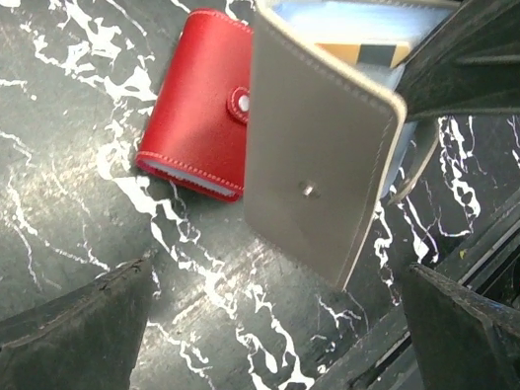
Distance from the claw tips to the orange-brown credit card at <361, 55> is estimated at 3 inches.
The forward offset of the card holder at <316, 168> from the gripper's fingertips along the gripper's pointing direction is 1 inch.
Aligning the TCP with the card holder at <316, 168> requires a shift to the right.
